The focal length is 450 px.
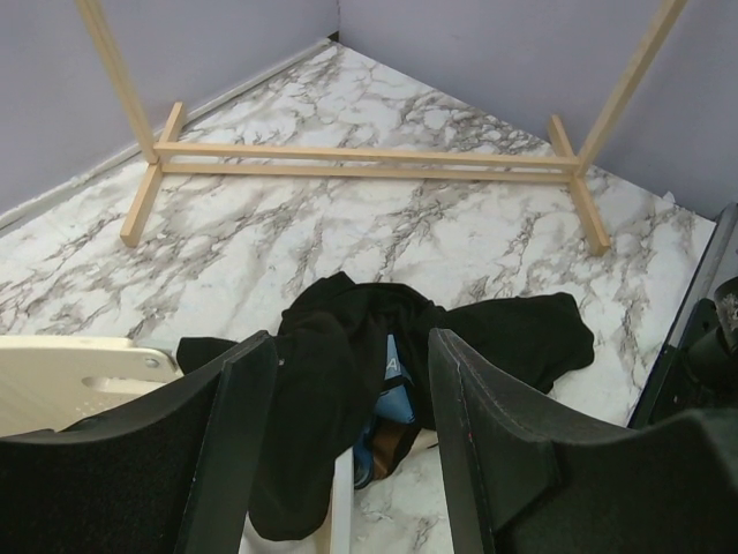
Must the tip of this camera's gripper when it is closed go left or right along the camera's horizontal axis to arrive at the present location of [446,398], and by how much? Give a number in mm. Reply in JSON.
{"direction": "right", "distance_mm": 26}

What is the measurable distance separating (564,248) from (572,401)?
21.2 centimetres

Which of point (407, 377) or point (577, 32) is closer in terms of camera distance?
point (407, 377)

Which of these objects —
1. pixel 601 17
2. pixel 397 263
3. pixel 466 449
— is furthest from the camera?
pixel 601 17

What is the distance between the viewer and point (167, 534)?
0.07 meters

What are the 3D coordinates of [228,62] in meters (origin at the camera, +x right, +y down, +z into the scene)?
(-0.237, -0.361, 0.735)

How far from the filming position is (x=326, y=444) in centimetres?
24.3

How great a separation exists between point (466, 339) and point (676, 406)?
0.24 m

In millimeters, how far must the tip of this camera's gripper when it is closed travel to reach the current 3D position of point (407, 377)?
278

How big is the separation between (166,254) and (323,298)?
0.21 meters

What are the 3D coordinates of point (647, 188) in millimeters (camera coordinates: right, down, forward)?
(435, -149, 710)

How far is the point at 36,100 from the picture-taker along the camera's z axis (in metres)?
0.55

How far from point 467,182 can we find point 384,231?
15.7cm

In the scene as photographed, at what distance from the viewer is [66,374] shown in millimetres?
292

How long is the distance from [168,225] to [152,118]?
0.21 meters

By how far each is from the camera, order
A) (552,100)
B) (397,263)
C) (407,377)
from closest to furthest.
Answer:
(407,377) → (397,263) → (552,100)

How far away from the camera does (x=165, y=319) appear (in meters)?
0.50

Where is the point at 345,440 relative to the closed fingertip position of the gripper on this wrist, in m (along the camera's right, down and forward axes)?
(-0.008, 0.066, 0.094)

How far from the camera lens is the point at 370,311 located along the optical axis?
0.44 meters

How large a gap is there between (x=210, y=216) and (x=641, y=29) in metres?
0.62

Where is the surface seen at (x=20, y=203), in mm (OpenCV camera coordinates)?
(-467, -105, 591)

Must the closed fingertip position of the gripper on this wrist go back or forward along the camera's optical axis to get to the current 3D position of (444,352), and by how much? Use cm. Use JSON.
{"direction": "back", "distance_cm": 2.7}

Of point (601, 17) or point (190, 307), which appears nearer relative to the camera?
point (190, 307)

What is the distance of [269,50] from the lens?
0.79m

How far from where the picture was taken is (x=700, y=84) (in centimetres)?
58.5

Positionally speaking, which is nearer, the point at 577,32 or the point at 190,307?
the point at 190,307

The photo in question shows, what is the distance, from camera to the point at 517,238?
599 millimetres
